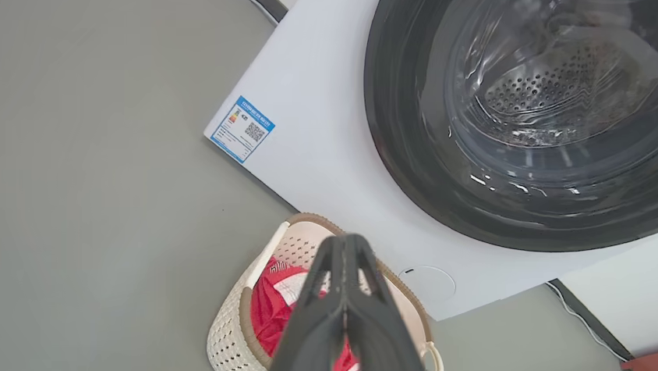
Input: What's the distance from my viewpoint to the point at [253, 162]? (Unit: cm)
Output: About 72.2cm from the camera.
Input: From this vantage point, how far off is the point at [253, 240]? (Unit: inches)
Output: Estimated at 26.2in.
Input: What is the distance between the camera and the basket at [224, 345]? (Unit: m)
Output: I'd estimate 0.461m.
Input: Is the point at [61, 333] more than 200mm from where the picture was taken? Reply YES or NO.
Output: YES
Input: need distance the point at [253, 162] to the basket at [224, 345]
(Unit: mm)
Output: Best guess: 353mm.
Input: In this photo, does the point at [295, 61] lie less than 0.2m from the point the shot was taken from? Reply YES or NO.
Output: NO
